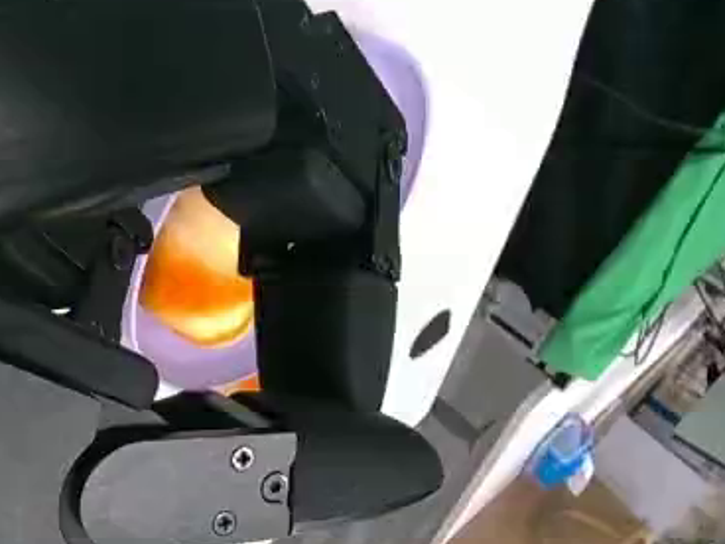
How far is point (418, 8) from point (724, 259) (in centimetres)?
114.2

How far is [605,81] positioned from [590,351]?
0.304 metres

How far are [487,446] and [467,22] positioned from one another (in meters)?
0.874

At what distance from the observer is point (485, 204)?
0.641 metres

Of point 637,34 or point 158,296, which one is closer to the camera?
point 158,296

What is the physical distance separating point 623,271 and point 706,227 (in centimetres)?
10.7

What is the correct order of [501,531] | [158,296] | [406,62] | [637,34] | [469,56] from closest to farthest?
[158,296], [406,62], [469,56], [637,34], [501,531]

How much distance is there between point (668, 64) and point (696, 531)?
475.1 cm

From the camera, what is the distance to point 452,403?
4.075 ft

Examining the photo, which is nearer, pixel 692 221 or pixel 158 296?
pixel 158 296

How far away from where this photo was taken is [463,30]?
456 mm

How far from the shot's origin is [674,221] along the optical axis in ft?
2.668

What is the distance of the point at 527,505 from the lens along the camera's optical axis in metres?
1.306

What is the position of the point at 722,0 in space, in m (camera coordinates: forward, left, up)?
(0.709, -0.302, 0.228)

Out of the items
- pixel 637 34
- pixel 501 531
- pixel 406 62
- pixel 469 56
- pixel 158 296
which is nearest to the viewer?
pixel 158 296

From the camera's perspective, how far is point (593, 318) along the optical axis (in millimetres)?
894

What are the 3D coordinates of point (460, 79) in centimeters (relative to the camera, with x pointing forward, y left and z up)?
(48.5, -5.7, 11.4)

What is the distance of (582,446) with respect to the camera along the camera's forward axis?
126.8 cm

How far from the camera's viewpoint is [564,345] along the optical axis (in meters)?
0.924

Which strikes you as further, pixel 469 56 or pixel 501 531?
pixel 501 531

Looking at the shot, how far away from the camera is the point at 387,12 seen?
1.274ft

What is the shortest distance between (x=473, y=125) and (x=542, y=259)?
411mm

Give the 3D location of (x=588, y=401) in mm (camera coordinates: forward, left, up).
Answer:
(1276, -362, -211)
